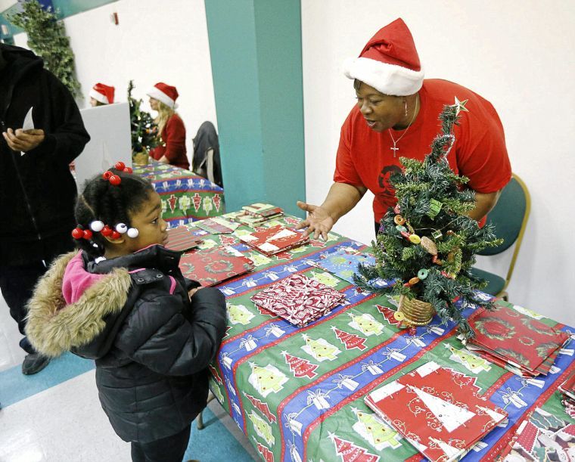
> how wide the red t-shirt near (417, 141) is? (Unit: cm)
approx. 55.0 cm
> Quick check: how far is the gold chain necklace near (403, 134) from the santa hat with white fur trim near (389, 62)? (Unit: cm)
approx. 25.9 cm
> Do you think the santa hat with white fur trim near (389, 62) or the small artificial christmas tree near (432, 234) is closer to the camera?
the small artificial christmas tree
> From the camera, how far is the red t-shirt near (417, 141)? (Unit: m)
approx. 1.577 m
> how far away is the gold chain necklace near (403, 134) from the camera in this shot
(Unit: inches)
approx. 62.5 in
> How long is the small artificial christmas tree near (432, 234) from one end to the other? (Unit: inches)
approx. 21.4 in
